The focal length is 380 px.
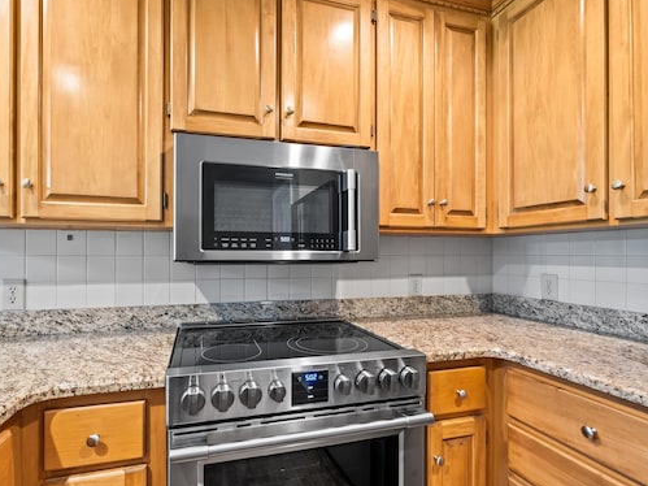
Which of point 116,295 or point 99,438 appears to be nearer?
point 99,438

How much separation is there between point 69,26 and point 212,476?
146 centimetres

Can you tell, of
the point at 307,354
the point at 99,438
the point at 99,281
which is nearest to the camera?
the point at 99,438

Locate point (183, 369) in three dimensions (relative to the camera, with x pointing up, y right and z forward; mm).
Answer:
(-357, -397, 1048)

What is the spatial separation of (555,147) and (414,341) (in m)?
0.91

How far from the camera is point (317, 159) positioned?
1444 millimetres

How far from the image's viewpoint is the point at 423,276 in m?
2.04

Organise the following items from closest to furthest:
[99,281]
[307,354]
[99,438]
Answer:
[99,438]
[307,354]
[99,281]

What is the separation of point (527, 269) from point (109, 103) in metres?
1.98

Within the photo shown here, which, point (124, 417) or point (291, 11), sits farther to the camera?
point (291, 11)

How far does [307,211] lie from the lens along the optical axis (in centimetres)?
143

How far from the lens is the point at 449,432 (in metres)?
1.34

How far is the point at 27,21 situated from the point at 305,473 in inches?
65.0

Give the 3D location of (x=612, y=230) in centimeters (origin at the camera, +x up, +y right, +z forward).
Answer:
(5, 116, 164)

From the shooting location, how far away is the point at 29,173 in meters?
1.16

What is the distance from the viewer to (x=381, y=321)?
1826 mm

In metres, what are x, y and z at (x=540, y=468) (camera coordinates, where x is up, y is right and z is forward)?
(-0.70, 0.67, 1.24)

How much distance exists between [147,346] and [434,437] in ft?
3.39

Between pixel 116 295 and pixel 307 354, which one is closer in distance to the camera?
pixel 307 354

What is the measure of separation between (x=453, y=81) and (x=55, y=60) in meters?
1.54

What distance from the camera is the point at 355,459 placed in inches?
46.9

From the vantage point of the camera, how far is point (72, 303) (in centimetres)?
147

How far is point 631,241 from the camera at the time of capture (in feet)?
5.17
